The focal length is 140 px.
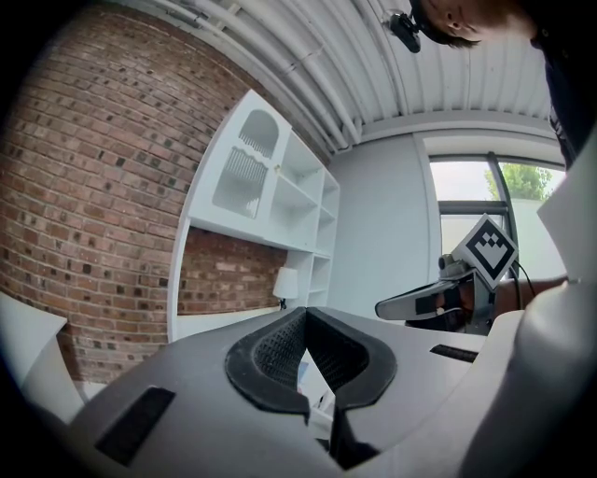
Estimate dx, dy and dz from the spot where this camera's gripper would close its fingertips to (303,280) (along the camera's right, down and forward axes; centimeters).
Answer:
(0.0, 22.4, 79.1)

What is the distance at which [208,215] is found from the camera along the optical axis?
40.1 centimetres

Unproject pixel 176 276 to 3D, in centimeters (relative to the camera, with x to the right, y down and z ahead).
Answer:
(-38.1, 11.7, 33.8)

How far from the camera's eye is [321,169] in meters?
1.011

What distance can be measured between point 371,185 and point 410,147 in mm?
652

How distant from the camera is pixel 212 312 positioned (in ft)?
2.203

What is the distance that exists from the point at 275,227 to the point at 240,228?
1.539 feet

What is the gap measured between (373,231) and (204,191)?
4.210 ft

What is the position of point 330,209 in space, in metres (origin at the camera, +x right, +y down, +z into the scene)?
(0.246, -0.250, 1.202)

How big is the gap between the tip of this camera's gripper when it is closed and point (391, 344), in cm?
6.7

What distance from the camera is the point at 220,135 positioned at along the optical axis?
1.317 ft

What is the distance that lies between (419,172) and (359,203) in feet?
2.264

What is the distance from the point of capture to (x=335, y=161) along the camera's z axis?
1683mm

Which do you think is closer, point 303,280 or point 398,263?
point 303,280

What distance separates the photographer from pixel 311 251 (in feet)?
2.942

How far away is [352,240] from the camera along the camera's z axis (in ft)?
4.340

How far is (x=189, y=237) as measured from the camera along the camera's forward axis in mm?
596

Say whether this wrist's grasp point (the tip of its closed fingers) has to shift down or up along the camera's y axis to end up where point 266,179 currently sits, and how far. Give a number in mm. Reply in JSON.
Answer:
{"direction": "up", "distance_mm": 310}

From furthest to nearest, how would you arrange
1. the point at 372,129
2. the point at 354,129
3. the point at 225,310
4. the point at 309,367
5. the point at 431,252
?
the point at 372,129 > the point at 354,129 > the point at 431,252 > the point at 225,310 > the point at 309,367

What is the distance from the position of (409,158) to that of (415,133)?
385 mm

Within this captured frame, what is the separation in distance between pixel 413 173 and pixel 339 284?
1316mm

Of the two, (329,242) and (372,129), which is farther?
(372,129)

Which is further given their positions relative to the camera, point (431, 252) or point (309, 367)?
point (431, 252)

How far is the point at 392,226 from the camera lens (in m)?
1.138

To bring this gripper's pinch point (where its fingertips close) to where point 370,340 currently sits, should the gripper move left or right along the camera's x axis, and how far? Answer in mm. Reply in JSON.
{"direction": "right", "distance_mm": 27}

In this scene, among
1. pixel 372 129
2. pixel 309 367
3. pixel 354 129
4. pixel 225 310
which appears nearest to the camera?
pixel 309 367

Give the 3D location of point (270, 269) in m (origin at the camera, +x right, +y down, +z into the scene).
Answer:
(-0.238, 0.229, 1.011)
